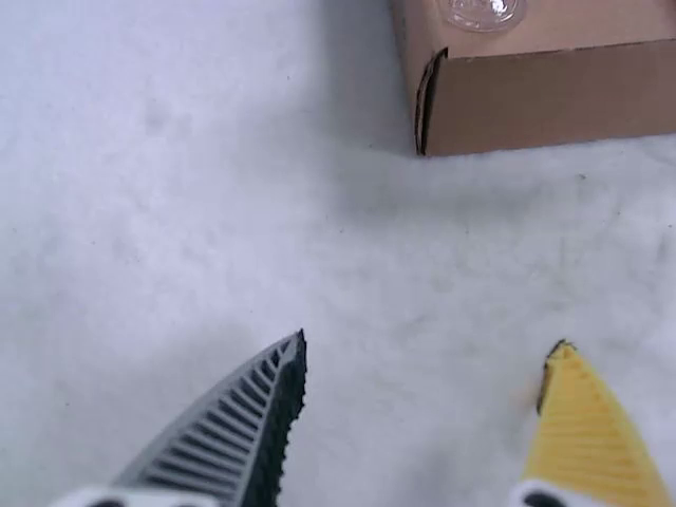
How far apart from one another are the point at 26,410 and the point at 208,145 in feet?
0.370

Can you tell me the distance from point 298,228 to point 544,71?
9.4 centimetres

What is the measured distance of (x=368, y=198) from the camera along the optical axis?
17.8 centimetres

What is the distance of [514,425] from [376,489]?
0.047 metres

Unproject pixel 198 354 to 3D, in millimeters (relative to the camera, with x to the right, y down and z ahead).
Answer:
(-48, 34, 161)

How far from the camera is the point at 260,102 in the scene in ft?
0.642

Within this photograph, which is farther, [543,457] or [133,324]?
[133,324]

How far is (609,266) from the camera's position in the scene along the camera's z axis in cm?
16.4

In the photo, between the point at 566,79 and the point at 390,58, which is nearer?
the point at 566,79

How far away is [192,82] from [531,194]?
14.4 centimetres

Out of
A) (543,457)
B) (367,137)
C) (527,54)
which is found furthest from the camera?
(367,137)

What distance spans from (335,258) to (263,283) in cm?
2.7

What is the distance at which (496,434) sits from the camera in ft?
0.486

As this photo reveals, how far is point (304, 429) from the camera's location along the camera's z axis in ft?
0.496

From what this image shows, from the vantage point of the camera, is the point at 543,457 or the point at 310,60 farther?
the point at 310,60

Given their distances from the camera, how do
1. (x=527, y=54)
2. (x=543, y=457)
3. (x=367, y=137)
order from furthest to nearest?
(x=367, y=137) > (x=527, y=54) > (x=543, y=457)

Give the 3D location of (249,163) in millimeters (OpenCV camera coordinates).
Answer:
(-35, -36, 186)

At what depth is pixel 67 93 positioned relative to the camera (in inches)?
8.05

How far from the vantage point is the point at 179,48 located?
21.0cm

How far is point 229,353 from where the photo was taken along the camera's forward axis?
16.1 cm

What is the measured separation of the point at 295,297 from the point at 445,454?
0.070 metres

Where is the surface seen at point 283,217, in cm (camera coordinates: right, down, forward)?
(-2.1, -1.4, 17.7)

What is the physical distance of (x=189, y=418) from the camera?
9.0cm
